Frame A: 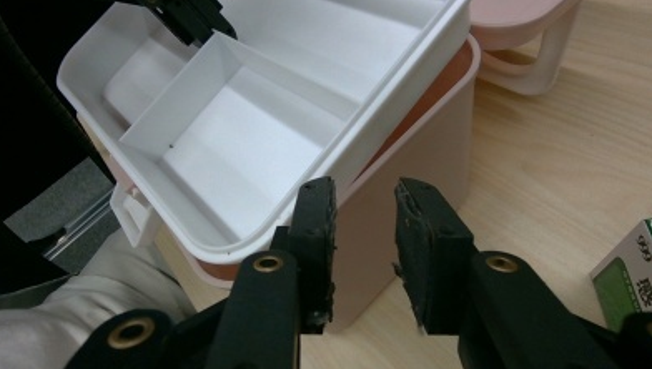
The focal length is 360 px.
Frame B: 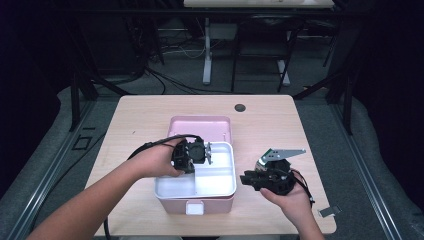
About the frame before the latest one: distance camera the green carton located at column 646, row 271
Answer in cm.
15.0 cm
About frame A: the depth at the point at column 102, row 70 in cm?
24.5 cm
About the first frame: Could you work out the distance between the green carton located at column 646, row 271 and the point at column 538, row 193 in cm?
9.7 cm
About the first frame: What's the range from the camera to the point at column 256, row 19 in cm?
21.5 cm
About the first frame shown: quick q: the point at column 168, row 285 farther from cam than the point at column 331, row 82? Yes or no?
Yes
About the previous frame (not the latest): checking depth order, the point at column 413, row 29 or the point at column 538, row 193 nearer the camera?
The point at column 413, row 29
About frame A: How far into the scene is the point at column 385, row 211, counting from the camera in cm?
16.9 cm
